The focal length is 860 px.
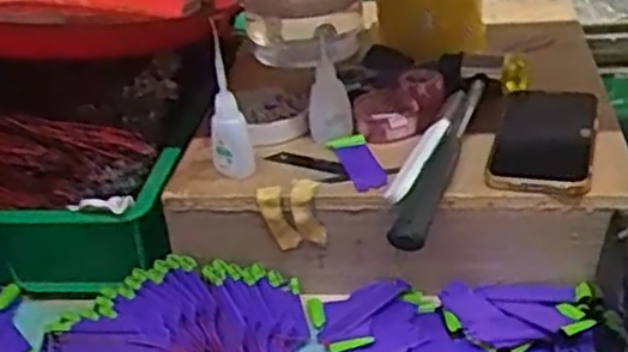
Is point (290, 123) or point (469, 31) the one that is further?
point (469, 31)

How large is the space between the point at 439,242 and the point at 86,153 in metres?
0.309

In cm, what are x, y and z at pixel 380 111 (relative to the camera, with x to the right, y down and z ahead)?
(5.4, -5.2, 68.9)

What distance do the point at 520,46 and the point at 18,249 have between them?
1.684ft

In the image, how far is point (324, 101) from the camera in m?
0.677

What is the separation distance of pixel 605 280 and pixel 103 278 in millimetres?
380

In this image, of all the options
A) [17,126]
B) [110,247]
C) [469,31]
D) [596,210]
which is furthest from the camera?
[469,31]

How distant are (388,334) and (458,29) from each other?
34.2 centimetres

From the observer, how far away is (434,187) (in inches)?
23.77

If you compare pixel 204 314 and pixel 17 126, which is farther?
pixel 17 126

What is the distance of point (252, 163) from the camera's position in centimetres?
66.9

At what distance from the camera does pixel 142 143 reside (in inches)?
28.41

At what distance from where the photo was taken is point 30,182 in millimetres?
708

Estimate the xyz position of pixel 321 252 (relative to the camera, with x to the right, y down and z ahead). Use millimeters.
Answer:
(6, 58, 651)

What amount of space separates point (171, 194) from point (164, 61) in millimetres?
249

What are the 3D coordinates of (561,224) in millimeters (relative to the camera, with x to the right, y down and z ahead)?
(177, 35, 611)

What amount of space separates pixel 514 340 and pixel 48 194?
15.45 inches

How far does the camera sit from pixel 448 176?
625 millimetres

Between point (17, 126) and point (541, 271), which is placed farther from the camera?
point (17, 126)

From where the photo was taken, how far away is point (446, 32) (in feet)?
2.647

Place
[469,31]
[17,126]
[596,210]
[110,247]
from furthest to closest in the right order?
[469,31], [17,126], [110,247], [596,210]

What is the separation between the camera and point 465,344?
58.6cm

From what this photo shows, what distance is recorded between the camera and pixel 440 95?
72.9 cm
